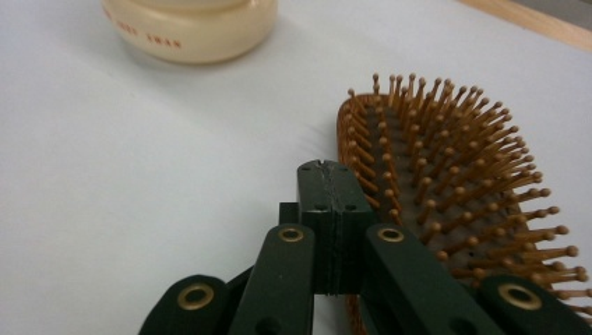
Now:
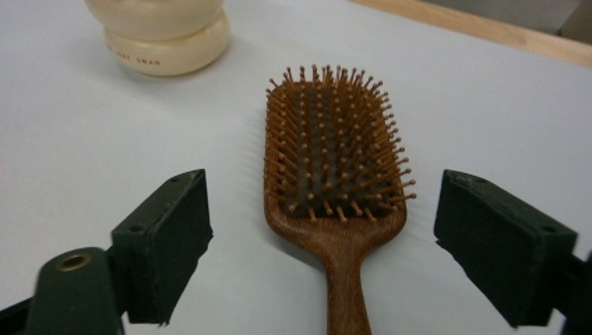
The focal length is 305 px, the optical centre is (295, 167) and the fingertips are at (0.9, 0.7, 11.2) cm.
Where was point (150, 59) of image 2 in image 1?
[166, 37]
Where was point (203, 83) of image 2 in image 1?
[238, 76]
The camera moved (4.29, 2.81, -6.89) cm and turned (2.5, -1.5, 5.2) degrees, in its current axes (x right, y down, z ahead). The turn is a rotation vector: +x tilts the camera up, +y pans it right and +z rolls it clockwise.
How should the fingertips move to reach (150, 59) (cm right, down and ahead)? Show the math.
In image 1: (166, 37)
Lens distortion: small, but the point shifts too little to triangulate reliably
Estimated depth ≈ 23.2 cm
Right of the camera ≈ -11.2 cm
Down from the camera ≈ -8.3 cm
Offset = (right, down, depth) - fingertips = (-11.2, -8.3, 23.2) - (0.9, 0.7, 11.2) = (-12.1, -9.0, 12.0) cm
Between the fingers? no
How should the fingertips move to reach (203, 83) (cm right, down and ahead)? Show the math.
In image 1: (238, 76)
Lens distortion: small
Without the rotation = (238, 76) rotated by (-2.5, 1.5, -5.2) degrees = (240, 96)
Parallax in x = 240 - 203 = 37 px
Pixels from centre = 240 - 295 = -55 px
Depth = (focal length · move right - pixels from centre · move ahead) / parallax = (305 · 4.29 - (-55) · (-6.89)) / 37 = (1308.45 - 378.95) / 37 = 929.5 / 37 = 25.1 cm
Right of the camera = (x - centre x) · depth / focal length = (203 - 295) · 25.1 / 305 = -7.6 cm
Down from the camera = (y - centre y) · depth / focal length = (83 - 167) · 25.1 / 305 = -6.9 cm
Offset = (right, down, depth) - fingertips = (-7.6, -6.9, 25.1) - (0.9, 0.7, 11.2) = (-8.5, -7.6, 13.9) cm
Between the fingers? no
